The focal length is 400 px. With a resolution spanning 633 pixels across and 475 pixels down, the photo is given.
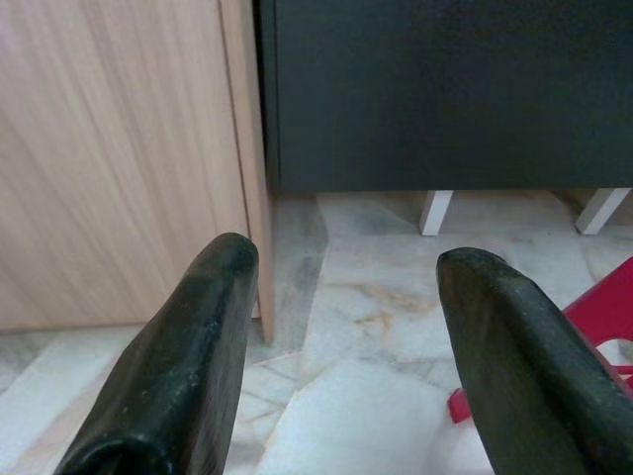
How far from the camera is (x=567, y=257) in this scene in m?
0.915

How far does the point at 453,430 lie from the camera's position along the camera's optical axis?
2.112 ft

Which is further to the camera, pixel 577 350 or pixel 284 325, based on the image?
pixel 284 325

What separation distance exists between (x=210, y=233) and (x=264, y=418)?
1.085 ft

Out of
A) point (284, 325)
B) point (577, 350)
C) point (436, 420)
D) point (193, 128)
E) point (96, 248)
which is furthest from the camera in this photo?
point (284, 325)

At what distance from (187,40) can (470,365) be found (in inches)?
13.67

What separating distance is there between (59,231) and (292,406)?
1.418 ft

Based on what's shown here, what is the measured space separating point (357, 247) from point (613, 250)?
0.606 m

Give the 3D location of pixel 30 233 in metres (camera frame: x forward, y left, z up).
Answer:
(0.490, 0.353, 0.002)

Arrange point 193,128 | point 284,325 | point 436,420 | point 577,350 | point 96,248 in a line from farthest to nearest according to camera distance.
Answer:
point 284,325, point 436,420, point 96,248, point 193,128, point 577,350

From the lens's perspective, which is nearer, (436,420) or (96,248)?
(96,248)

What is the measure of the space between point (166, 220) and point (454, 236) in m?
0.684

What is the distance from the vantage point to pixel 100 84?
36.0 cm

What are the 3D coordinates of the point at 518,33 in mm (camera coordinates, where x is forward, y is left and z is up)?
(525, -261, 264)

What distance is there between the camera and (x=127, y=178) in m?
0.440

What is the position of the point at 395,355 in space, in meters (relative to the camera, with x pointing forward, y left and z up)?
(0.734, -0.139, -0.221)

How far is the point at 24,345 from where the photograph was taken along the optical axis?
0.713 meters

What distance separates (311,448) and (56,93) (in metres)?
0.570

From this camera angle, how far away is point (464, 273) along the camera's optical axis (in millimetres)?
90

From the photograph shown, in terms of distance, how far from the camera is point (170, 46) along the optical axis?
34.0 cm

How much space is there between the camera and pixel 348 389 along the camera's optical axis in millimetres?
686

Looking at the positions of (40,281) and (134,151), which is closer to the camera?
(134,151)

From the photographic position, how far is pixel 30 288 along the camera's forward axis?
571 millimetres
